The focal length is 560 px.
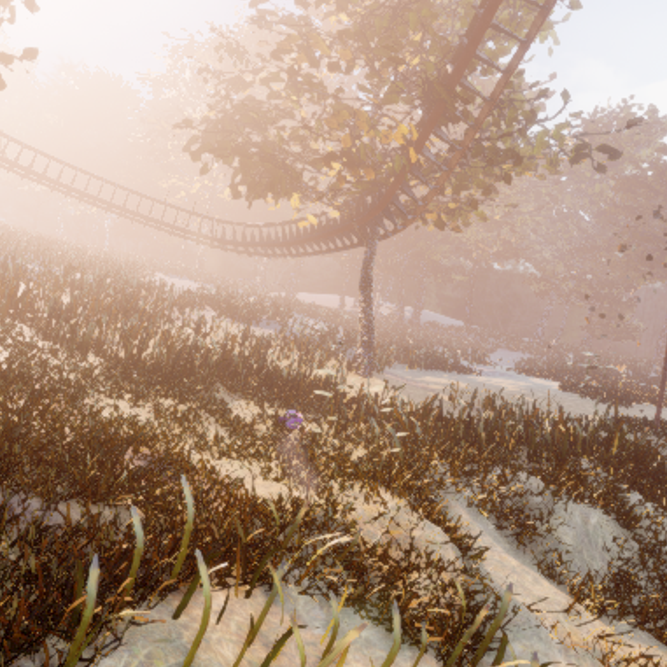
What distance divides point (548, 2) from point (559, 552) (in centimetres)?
1451

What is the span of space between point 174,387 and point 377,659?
8362 mm

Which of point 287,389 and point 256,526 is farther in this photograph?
point 287,389

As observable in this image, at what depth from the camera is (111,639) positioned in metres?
4.28

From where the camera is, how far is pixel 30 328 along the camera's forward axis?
1479 centimetres

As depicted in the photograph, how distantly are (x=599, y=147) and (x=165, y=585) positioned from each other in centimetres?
2520

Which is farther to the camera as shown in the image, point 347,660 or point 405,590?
point 405,590

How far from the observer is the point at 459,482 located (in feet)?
37.8

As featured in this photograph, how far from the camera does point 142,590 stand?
468 centimetres

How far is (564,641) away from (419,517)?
2.41 meters

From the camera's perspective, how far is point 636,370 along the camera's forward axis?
56472 mm

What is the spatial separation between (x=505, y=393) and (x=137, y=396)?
71.8ft

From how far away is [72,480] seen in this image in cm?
628

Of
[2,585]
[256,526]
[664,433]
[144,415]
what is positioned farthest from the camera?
[664,433]

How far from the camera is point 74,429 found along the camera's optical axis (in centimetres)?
805

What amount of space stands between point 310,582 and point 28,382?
6.33 m

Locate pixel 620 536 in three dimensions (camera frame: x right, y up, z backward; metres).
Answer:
(5.62, -4.12, -12.35)

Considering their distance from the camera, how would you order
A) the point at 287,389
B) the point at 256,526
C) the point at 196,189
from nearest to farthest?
1. the point at 256,526
2. the point at 287,389
3. the point at 196,189

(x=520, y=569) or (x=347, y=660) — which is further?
(x=520, y=569)

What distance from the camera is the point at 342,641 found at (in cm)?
446

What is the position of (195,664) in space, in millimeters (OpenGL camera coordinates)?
(-1184, -2778, -4525)

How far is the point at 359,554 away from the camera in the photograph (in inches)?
287

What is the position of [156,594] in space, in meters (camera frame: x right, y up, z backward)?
(-1.74, -2.53, -5.18)
